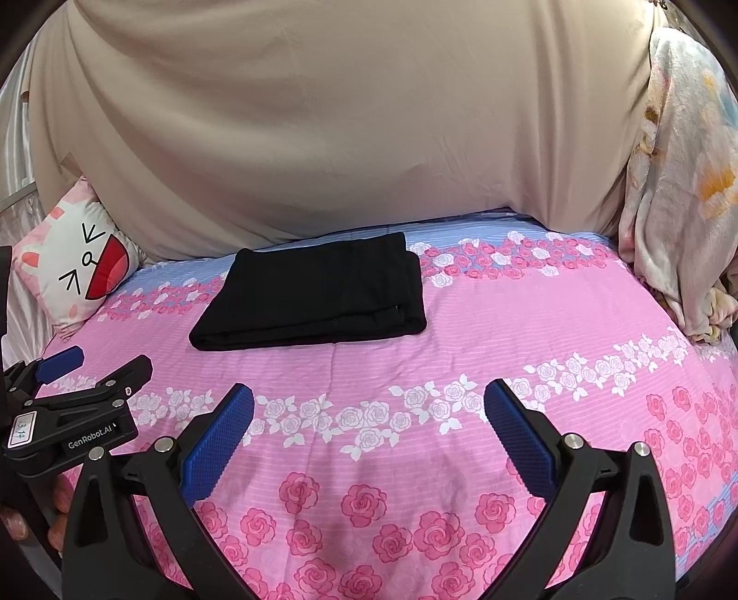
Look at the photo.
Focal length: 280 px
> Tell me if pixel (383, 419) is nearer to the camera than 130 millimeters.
No.
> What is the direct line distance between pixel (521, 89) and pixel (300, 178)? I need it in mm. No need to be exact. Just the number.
404
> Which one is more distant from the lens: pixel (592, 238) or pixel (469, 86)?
pixel (592, 238)
